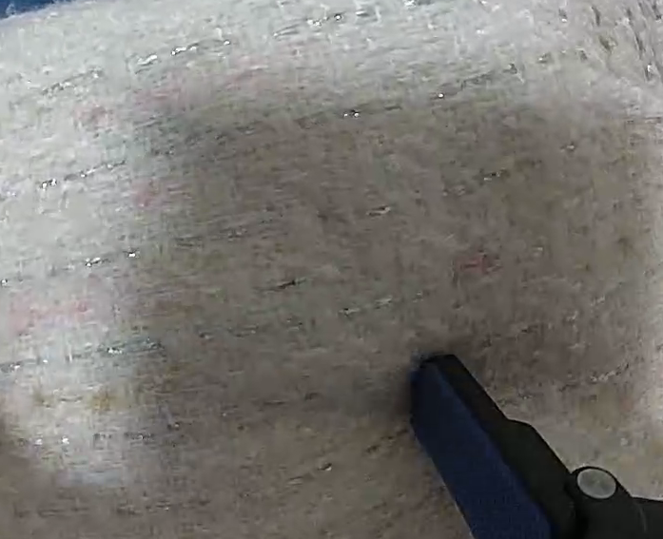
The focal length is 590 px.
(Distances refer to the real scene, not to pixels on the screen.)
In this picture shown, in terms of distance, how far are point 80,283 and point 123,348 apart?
1.6 centimetres

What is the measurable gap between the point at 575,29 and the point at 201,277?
11.3 cm

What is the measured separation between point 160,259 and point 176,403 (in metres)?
0.031

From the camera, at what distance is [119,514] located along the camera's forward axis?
0.116m

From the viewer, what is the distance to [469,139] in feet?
0.431

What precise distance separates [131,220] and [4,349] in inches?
1.58

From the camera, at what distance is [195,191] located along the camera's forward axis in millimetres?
121

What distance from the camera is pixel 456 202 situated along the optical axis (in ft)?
0.431

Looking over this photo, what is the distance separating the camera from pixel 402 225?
0.129 meters

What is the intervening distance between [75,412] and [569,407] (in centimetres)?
11.5

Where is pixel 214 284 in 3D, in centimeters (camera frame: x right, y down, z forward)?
(-2.4, 0.3, 12.1)

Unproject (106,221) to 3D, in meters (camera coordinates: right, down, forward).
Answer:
(-0.047, -0.010, 0.117)

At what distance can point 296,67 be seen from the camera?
0.409 ft

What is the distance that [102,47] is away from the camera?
11.7cm

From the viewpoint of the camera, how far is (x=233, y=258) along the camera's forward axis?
0.122m

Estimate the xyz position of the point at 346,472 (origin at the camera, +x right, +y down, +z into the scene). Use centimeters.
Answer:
(0.5, 4.5, 12.5)

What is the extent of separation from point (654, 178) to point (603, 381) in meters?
0.053

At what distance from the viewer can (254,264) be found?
0.403 ft
